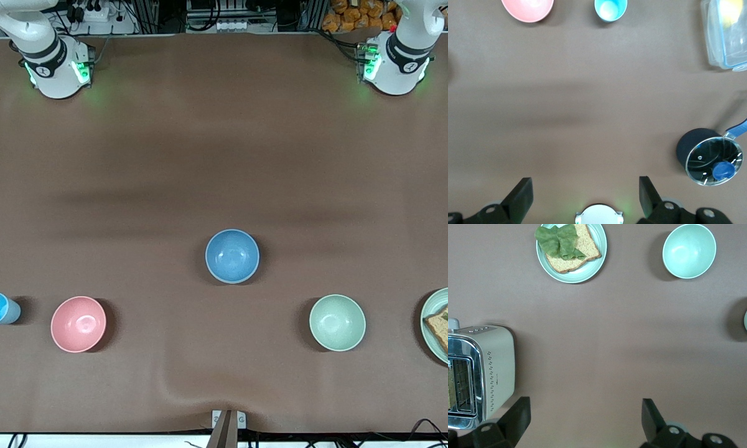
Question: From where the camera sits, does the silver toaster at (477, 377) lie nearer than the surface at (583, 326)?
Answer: yes

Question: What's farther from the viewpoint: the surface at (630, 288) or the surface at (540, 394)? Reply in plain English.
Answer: Farther: the surface at (540, 394)

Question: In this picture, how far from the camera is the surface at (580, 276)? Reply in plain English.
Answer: Depth: 55.8 cm.

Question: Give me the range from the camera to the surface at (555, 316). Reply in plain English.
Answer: The depth is 59.6 cm.

